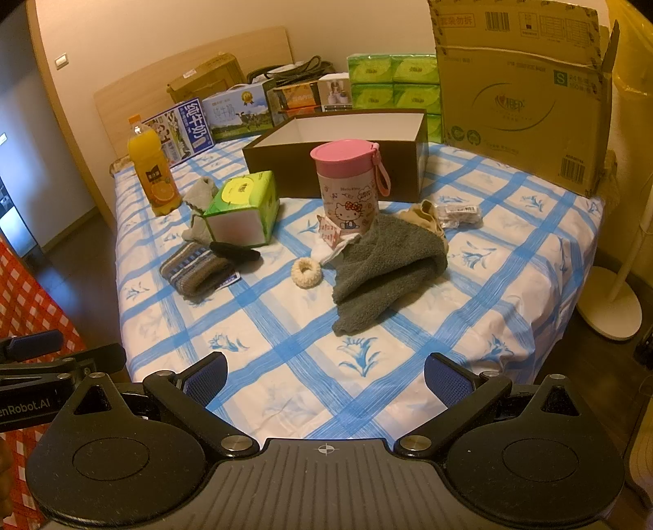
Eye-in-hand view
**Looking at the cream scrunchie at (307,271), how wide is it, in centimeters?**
It's about 4.2 cm across.

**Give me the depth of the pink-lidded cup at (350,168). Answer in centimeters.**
Depth: 39.1 cm.

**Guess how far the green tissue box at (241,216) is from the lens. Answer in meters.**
I'd say 0.462 m.

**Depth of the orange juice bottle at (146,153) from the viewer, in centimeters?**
Roughly 59.6 cm.

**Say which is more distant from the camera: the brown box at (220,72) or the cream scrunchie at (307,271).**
The farther one is the brown box.

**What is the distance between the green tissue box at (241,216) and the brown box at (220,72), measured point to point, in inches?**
approx 58.7 in

